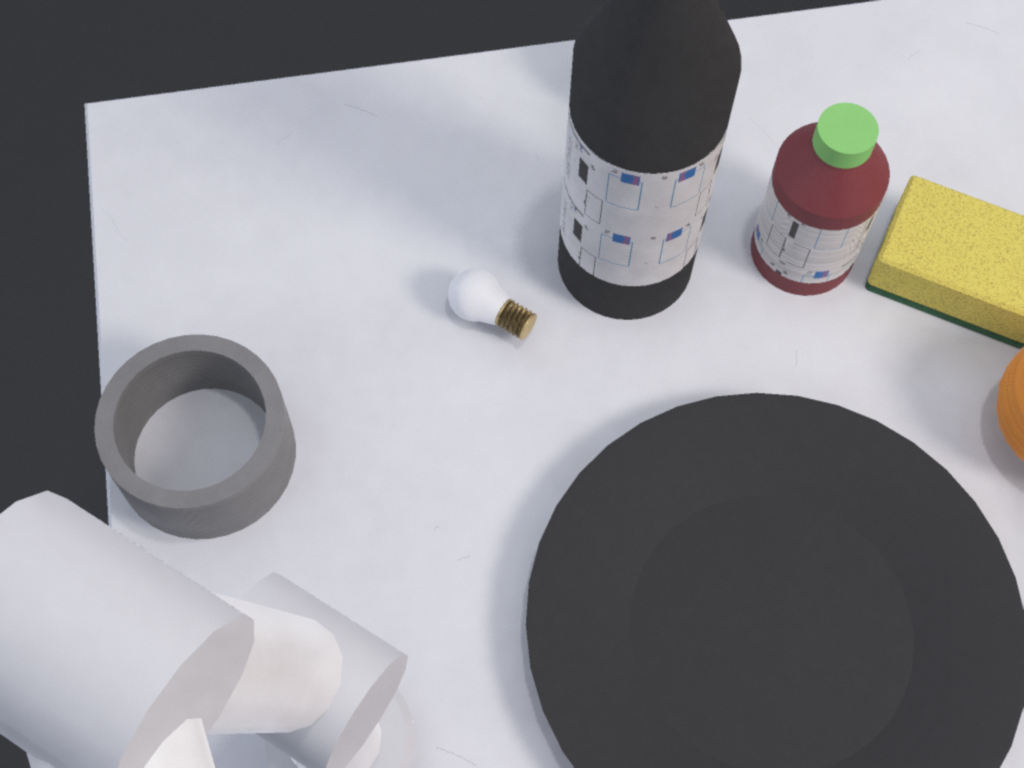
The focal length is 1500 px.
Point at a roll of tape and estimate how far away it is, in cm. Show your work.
Pixel: (172, 380)
Opposite edges: (145, 348), (250, 523)
Apparent size = √((250 - 145)² + (523 - 348)²) = 204 px
Real size ≈ 10.4 cm
Depth = focal length × real size / apparent size = 1500 × 10.4 / 204 = 76.5 cm
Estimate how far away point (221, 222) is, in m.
0.848
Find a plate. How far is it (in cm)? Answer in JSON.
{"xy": [773, 599], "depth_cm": 75.7}
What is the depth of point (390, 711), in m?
0.701
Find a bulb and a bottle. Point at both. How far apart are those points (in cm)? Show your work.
Bulb: at (488, 303), depth ≈ 80.2 cm
Bottle: at (820, 201), depth ≈ 75.2 cm
Gap in the image plane ≈ 17.5 cm
Depth gap = 80.2 - 75.2 = 5.0 cm
Straight-line distance = √(gap in the image plane² + depth gap²) = √(17.5² + 5.0²) = 18.2 cm
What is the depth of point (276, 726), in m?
0.508
